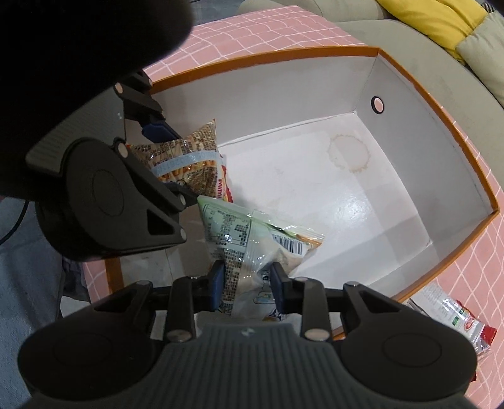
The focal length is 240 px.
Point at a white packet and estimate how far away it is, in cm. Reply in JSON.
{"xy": [249, 240], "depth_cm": 14.3}
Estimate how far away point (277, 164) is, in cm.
26.9
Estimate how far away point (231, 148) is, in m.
0.279
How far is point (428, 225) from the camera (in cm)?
22.5
